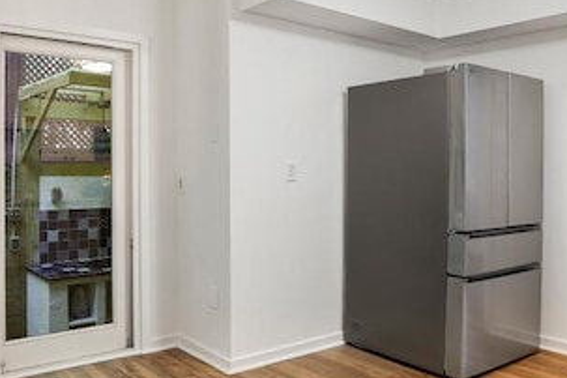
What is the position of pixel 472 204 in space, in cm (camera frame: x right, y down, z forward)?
(110, 9, 334)

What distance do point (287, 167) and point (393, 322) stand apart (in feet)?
4.06

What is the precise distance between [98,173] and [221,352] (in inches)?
56.5

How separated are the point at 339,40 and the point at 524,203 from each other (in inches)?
66.2

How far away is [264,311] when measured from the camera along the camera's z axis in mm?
3561

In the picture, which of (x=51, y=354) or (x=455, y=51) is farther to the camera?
(x=455, y=51)

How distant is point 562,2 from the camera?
3510 millimetres

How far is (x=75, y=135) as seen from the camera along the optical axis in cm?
346

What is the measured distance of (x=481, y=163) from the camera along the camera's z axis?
11.1 feet

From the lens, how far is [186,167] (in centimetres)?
371

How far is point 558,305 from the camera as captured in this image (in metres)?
3.96

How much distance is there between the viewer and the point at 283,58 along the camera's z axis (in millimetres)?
3639

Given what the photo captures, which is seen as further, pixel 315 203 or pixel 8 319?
pixel 315 203

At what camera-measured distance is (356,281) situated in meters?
3.92

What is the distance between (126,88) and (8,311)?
5.34 feet

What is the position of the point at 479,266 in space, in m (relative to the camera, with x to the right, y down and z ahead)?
(1.16, 0.46, 3.40)

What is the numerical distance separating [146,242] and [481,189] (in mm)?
2174

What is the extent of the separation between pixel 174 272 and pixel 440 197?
1.85m

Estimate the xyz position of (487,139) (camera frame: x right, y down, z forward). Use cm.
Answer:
(122, -30, 344)

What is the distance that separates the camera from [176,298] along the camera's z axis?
384 centimetres
